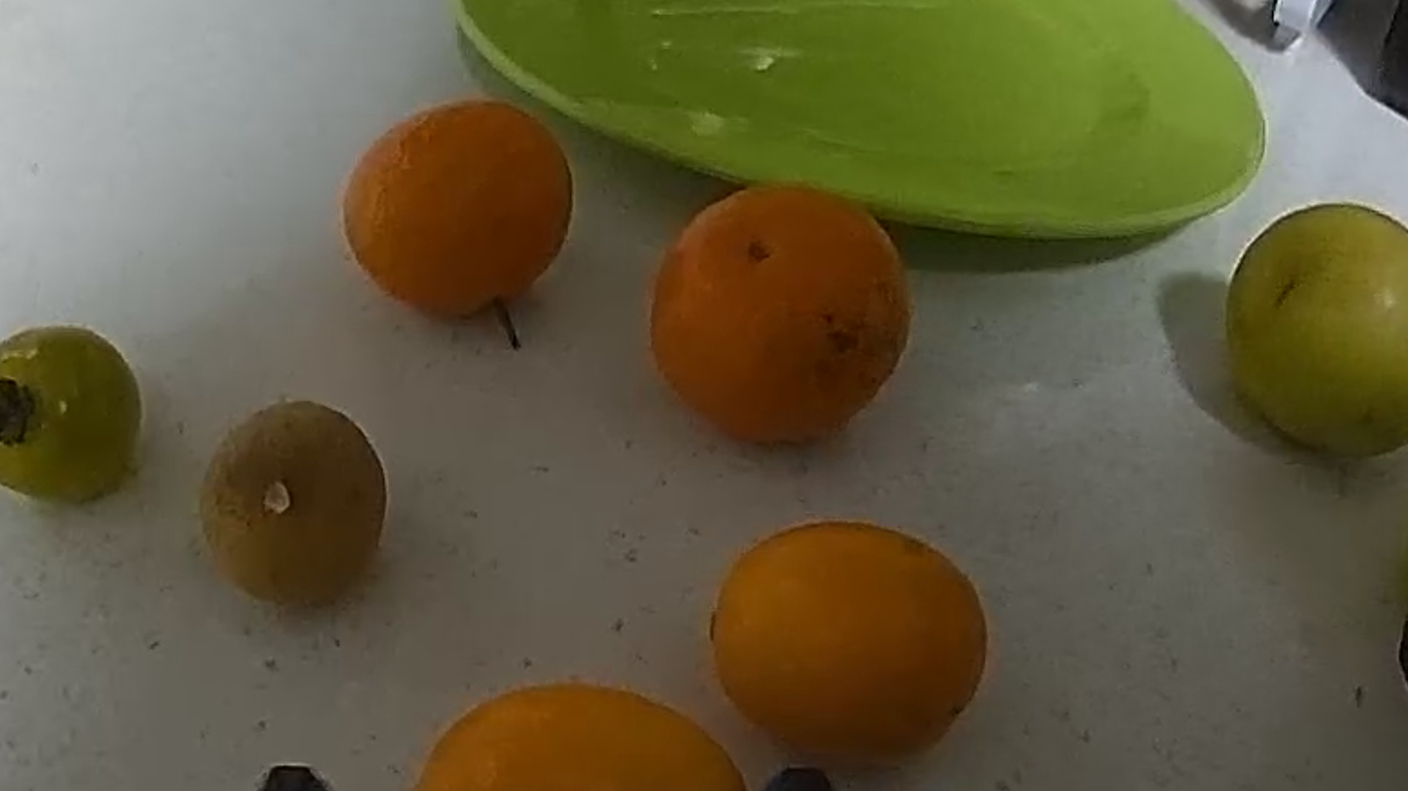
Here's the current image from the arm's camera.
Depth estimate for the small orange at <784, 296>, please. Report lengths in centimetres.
16.0 centimetres.
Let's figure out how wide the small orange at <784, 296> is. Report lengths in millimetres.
40 millimetres.
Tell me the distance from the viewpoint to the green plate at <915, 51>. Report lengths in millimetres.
273 millimetres.
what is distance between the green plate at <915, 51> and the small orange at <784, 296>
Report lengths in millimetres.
160 millimetres.
